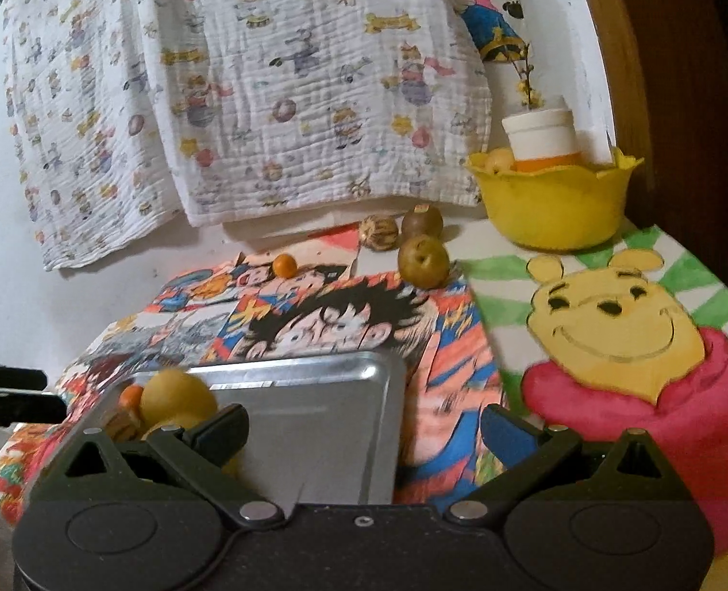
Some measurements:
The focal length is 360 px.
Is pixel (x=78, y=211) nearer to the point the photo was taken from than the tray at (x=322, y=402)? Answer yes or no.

No.

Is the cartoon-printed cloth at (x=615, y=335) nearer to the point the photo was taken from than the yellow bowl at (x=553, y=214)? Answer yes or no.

Yes.

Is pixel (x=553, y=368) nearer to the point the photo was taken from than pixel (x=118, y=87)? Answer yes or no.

Yes.

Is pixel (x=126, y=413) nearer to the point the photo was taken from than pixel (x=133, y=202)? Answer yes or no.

Yes.

